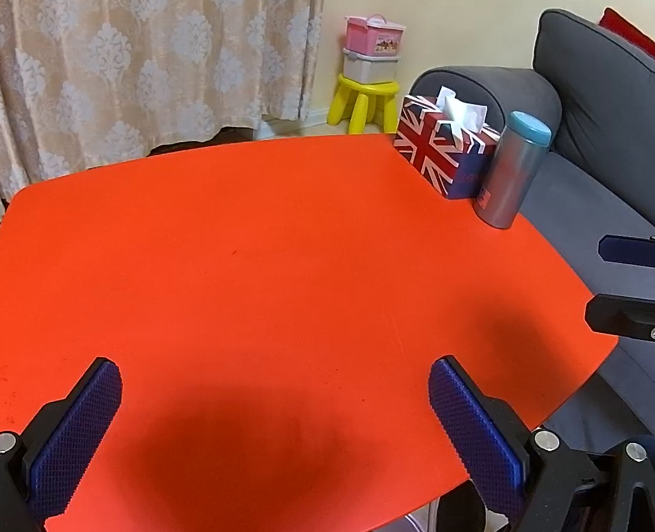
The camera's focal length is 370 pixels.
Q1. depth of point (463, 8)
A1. 1.184 meters

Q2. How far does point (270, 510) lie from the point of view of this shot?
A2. 0.212 meters

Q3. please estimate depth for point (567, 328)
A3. 0.376 meters

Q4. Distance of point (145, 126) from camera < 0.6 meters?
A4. no

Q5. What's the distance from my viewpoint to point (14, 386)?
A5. 0.221 meters

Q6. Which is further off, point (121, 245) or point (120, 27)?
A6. point (120, 27)

